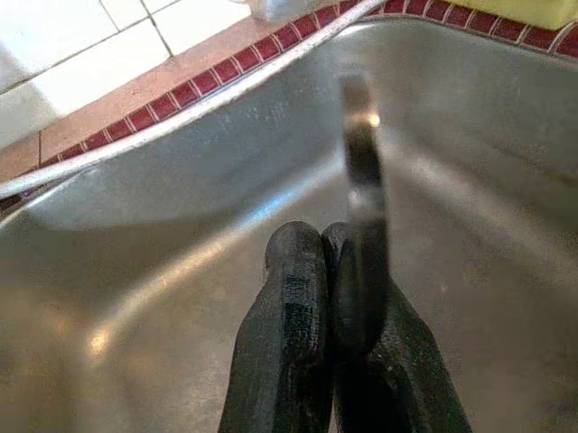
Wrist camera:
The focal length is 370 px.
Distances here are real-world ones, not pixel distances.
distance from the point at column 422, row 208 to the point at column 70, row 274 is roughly 31.3 cm
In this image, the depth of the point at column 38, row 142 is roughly 30.6 cm.
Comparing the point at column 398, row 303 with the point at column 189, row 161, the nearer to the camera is the point at column 398, row 303.
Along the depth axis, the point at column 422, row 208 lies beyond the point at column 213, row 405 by 4.8 cm.
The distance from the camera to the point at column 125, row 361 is 32.7 cm.
